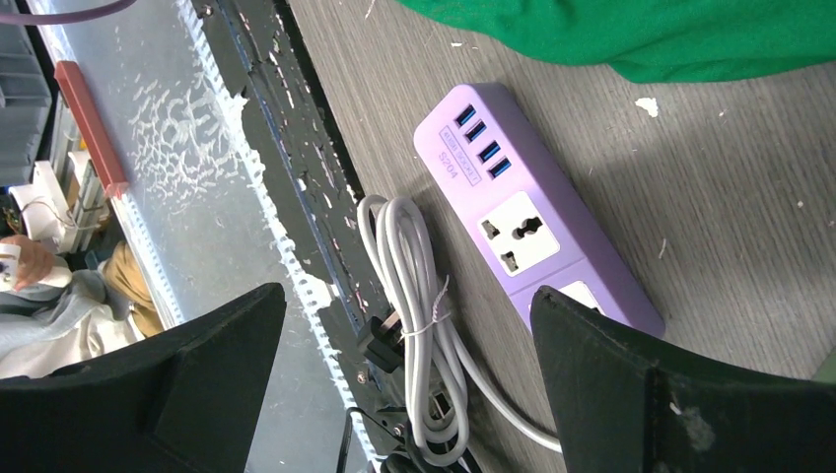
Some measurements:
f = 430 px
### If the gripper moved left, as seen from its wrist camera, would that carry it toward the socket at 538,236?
no

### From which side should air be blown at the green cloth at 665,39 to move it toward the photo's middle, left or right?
right

